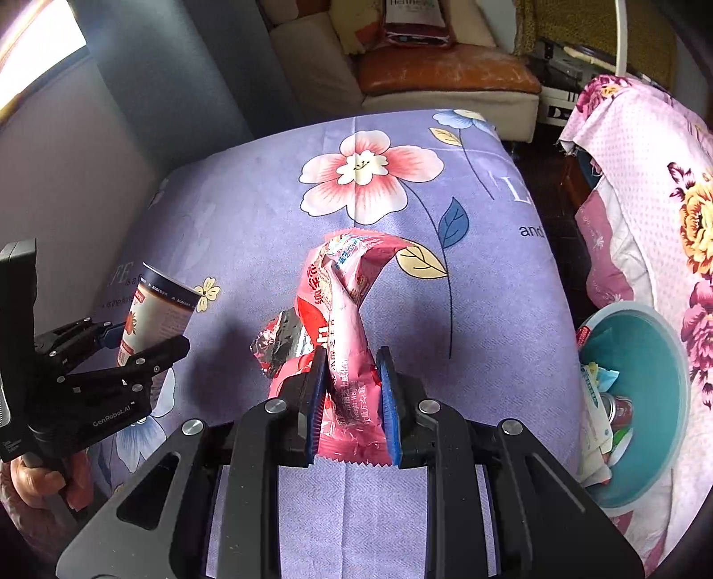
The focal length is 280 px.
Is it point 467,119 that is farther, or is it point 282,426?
point 467,119

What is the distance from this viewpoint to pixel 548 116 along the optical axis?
80.8 cm

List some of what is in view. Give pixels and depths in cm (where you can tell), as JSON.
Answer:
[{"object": "orange cushion", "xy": [437, 76], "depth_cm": 65.1}, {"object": "pink flowered blanket", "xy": [646, 178]}, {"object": "teal trash bin", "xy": [660, 401]}, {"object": "pink snack wrapper", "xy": [343, 312], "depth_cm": 11.2}]

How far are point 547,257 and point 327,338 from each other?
200mm

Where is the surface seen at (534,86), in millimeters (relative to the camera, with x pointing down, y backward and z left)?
(-676, -575, -611)

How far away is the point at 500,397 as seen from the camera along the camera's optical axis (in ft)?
0.497

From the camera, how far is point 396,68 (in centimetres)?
69.3

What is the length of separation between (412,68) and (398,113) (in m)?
0.571

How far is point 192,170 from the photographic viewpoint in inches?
16.93

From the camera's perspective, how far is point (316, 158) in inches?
13.00

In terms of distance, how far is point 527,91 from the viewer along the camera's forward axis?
596 mm

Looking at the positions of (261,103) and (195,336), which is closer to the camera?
(195,336)

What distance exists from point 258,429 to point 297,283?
0.179m

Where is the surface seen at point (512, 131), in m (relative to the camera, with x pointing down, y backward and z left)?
(-0.577, -0.767, -0.593)

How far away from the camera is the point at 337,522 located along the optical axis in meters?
0.132

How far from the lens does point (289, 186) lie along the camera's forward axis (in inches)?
12.30

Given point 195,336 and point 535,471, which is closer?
point 535,471

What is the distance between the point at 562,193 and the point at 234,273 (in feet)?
2.913
